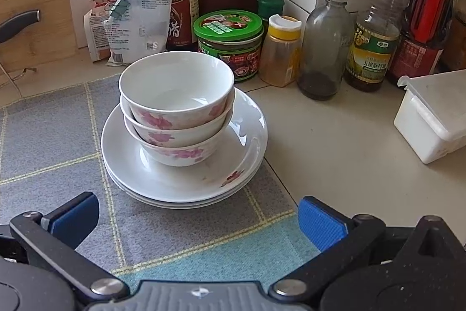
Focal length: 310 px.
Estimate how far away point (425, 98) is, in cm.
31.9
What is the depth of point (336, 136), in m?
0.384
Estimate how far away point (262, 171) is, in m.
0.347
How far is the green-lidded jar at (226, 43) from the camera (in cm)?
45.8
